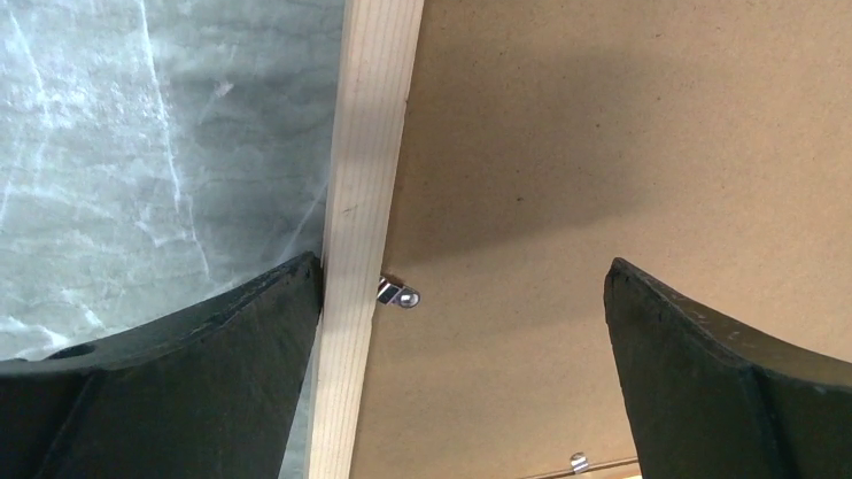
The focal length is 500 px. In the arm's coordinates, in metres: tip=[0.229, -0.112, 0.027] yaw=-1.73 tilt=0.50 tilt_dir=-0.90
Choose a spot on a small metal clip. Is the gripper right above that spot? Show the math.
Small metal clip: pixel (396, 294)
Where the gripper would land: (452, 240)
Offset right in the image ≈ -0.020 m
Offset up in the image ≈ -0.016 m
Image right, in the arm's axes = (cos(yaw), sin(yaw)) = (cos(-1.73), sin(-1.73)) = (-0.159, -0.987)
Image up, in the arm's axes = (-sin(yaw), cos(yaw)) = (0.987, -0.159)
Move = offset right × image right + offset up × image up = -0.020 × (-0.159, -0.987) + (-0.016) × (0.987, -0.159) = (-0.013, 0.022) m
Target = tip + move = (0.229, -0.112) + (-0.013, 0.022) = (0.216, -0.090) m
Length of the move = √((-0.013)² + 0.022²) = 0.026 m
Lined up (within 0.02 m)? 0.026 ≥ 0.02, so no
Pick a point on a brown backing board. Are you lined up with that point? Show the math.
Brown backing board: pixel (691, 99)
Where the gripper would land: (452, 240)
Offset right in the image ≈ 0.081 m
Offset up in the image ≈ 0.040 m
Image right, in the arm's axes = (cos(yaw), sin(yaw)) = (cos(-1.73), sin(-1.73)) = (-0.159, -0.987)
Image up, in the arm's axes = (-sin(yaw), cos(yaw)) = (0.987, -0.159)
Move = offset right × image right + offset up × image up = 0.081 × (-0.159, -0.987) + 0.040 × (0.987, -0.159) = (0.027, -0.086) m
Target = tip + move = (0.229, -0.112) + (0.027, -0.086) = (0.256, -0.198) m
Length of the move = √(0.027² + (-0.086)²) = 0.090 m
Lined up (within 0.02 m)? 0.090 ≥ 0.02, so no
